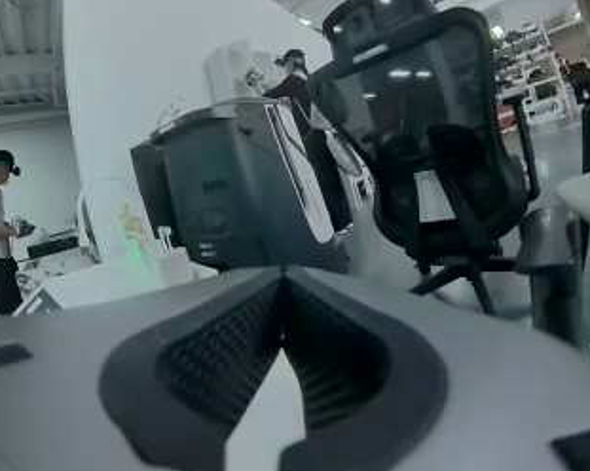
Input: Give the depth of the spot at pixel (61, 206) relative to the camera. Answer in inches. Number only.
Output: 129.8
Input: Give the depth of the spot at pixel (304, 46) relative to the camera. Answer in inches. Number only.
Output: 124.6
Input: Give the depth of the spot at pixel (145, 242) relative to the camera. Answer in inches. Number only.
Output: 35.8
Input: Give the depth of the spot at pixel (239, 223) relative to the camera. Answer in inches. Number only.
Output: 46.1
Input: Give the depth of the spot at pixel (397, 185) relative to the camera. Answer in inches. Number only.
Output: 34.7
